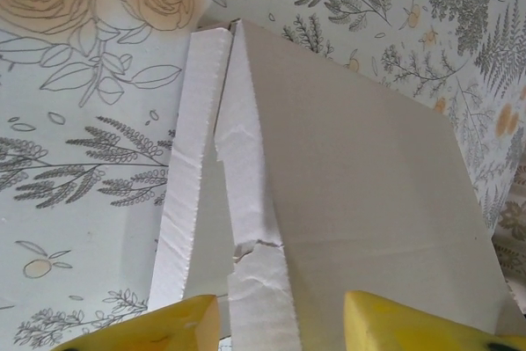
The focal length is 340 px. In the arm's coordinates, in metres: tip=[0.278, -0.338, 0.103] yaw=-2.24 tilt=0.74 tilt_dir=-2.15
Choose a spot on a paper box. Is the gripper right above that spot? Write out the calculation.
Paper box: pixel (341, 179)
Going straight down, the gripper lands at: (152, 210)
Error right in the image ≈ 0.063 m
Error up in the image ≈ 0.012 m
Image right, in the arm's axes = (cos(yaw), sin(yaw)) = (cos(-2.24), sin(-2.24)) = (-0.620, -0.784)
Image up, in the arm's axes = (-sin(yaw), cos(yaw)) = (0.784, -0.620)
Move = error right × image right + error up × image up = 0.063 × (-0.620, -0.784) + 0.012 × (0.784, -0.620) = (-0.030, -0.057) m
Target = tip + move = (0.278, -0.338) + (-0.030, -0.057) = (0.248, -0.395) m
Length of the move = √((-0.030)² + (-0.057)²) = 0.064 m
Lined up (within 0.02 m)? 0.064 ≥ 0.02, so no
